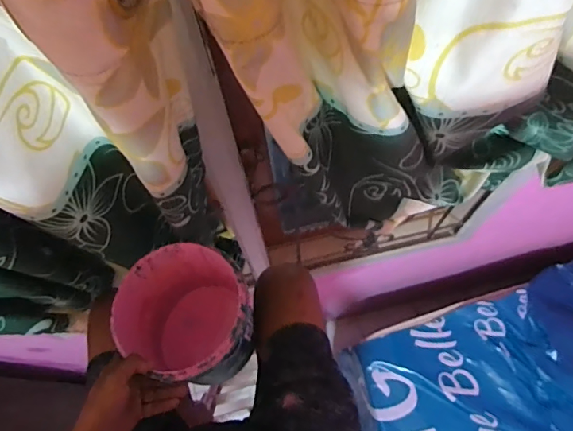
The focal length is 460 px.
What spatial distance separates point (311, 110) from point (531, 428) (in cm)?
163.5

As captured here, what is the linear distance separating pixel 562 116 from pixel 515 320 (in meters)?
1.318

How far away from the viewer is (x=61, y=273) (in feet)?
2.063

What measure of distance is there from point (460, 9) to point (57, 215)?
409 millimetres

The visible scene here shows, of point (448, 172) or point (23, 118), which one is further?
point (448, 172)

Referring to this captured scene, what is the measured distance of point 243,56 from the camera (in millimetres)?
280

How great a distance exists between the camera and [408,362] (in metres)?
1.684

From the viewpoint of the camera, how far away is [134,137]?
347mm

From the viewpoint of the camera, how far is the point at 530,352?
166.5 cm

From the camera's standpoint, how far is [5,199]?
386 mm

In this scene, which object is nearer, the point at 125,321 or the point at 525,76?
the point at 525,76

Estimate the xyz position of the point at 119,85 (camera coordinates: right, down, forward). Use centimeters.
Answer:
(-10.5, -8.2, 28.7)

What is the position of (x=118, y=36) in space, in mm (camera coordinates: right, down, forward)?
(-96, -103, 260)

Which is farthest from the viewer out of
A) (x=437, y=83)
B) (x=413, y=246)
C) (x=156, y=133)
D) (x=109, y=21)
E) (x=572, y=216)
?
(x=572, y=216)

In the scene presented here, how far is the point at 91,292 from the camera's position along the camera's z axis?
2.337ft

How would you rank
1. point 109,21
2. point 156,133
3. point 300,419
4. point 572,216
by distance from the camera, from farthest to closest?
point 572,216
point 300,419
point 156,133
point 109,21

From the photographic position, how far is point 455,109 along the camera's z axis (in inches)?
16.90

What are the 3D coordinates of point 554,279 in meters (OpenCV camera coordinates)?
(1.074, 0.257, 1.845)

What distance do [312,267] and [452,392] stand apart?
27.26 inches

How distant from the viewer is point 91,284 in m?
0.705

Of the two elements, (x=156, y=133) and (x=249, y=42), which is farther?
(x=156, y=133)

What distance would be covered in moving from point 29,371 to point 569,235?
7.163 ft

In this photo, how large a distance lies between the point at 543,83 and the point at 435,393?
4.740 feet
